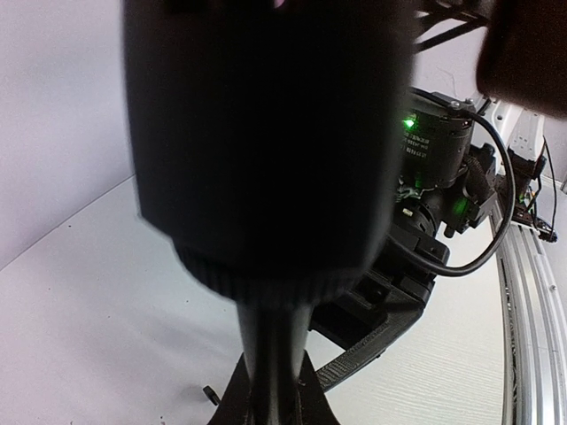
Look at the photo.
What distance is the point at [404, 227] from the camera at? I'd estimate 0.151 metres.
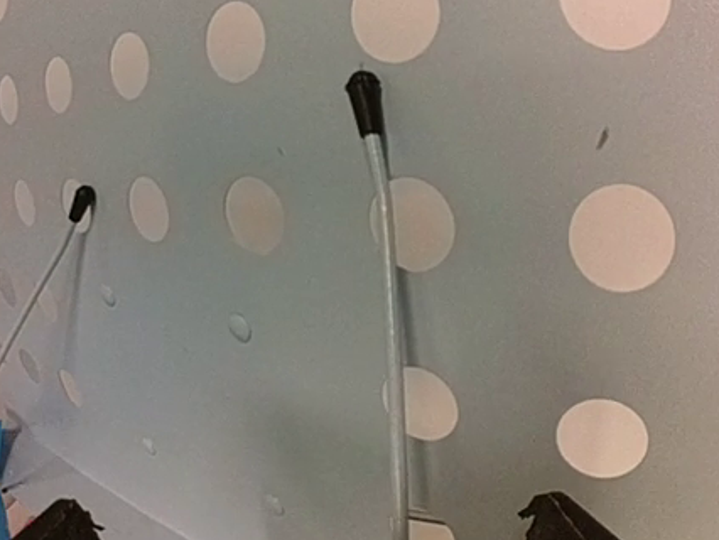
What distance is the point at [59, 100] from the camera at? I'd estimate 0.174 metres.
